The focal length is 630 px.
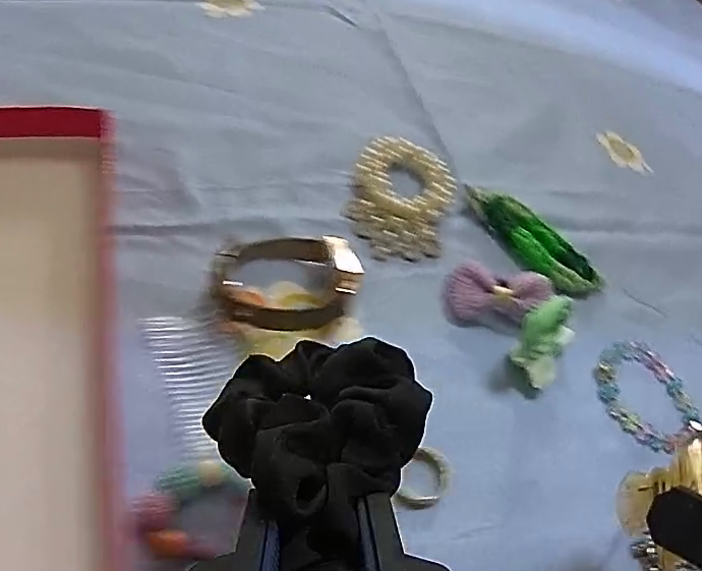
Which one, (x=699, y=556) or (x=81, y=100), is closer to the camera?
(x=699, y=556)

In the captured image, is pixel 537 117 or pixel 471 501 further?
pixel 537 117

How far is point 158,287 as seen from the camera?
259 mm

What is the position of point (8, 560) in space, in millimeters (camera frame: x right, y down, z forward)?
(-108, 85, 163)

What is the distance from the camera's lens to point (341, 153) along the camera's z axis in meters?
0.356

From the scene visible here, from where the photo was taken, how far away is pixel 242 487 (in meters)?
0.205

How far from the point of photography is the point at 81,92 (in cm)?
33.6

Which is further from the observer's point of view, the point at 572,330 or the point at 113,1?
the point at 113,1

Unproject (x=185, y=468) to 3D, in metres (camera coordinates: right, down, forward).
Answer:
(-0.056, 0.061, 0.201)

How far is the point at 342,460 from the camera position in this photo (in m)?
0.125

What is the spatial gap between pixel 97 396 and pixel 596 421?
0.218 meters

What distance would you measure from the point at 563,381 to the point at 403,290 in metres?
0.088

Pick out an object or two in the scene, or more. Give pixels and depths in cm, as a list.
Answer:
- black scrunchie [320, 420]: 12.7 cm
- comb [183, 364]: 23.5 cm

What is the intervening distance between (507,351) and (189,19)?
0.320 meters

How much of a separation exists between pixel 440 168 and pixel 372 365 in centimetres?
23.5

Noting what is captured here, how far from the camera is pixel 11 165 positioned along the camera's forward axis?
28.2 centimetres

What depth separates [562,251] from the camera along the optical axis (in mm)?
344

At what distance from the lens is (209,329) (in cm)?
25.0
